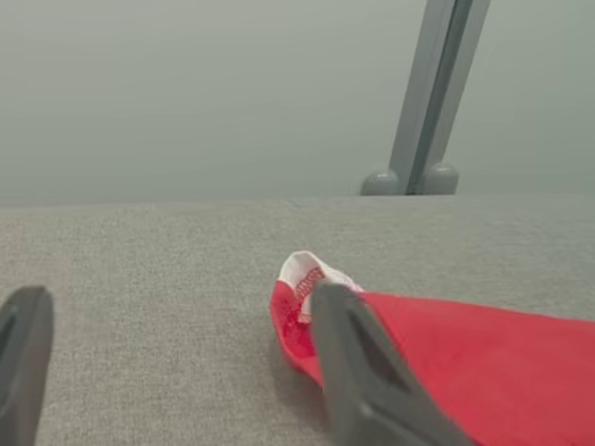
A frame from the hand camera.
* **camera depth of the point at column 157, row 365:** 246 mm
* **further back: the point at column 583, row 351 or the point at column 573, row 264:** the point at column 573, row 264
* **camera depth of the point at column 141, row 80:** 613 mm
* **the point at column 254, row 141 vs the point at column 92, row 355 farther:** the point at column 254, row 141
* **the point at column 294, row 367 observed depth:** 255 mm
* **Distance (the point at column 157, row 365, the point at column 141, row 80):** 424 mm
